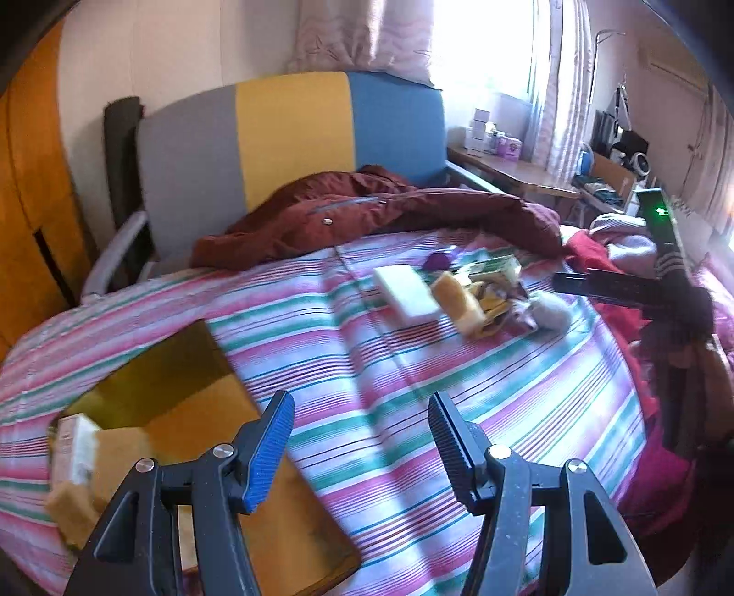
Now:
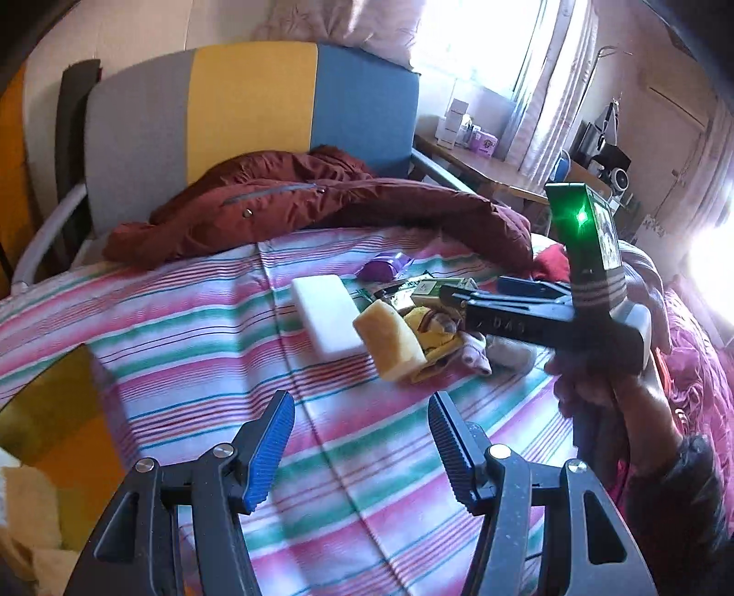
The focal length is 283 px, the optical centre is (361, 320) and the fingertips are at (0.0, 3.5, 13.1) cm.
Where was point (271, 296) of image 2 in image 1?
[357, 284]
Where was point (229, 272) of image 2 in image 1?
[315, 269]
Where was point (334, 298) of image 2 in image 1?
[410, 281]
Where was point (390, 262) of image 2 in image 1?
[447, 253]
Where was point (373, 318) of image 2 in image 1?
[445, 287]
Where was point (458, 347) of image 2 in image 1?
[508, 309]
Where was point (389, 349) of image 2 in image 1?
[460, 311]
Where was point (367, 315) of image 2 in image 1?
[441, 283]
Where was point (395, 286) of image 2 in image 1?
[453, 270]
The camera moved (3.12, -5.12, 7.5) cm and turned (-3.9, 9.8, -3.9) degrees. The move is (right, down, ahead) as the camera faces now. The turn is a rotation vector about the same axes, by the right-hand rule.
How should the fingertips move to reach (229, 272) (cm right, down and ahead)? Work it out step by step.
Same point in image 1: (315, 269)
Lens distortion: too large to triangulate
Depth by eye ≈ 31.6 cm
Right of the camera ≈ -16.1 cm
Down from the camera ≈ -5.9 cm
From the fingertips = (right, down, depth) - fingertips = (-16.1, -5.9, 31.6) - (0.0, 3.5, 13.1) = (-16.1, -9.4, 18.5) cm
Would the fingertips close on that exact spot? no
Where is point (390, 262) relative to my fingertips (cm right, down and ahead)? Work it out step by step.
Same point in image 1: (447, 253)
Lens distortion: too large to triangulate
Depth by eye ≈ 32.3 cm
Right of the camera = (x - centre x) * depth / focal length = (390 - 361) * 32.3 / 283 = 3.3 cm
Down from the camera = (y - centre y) * depth / focal length = (262 - 320) * 32.3 / 283 = -6.6 cm
From the fingertips = (right, down, depth) - fingertips = (3.3, -6.6, 32.3) - (0.0, 3.5, 13.1) = (3.3, -10.1, 19.2) cm
Would the fingertips close on that exact spot? no
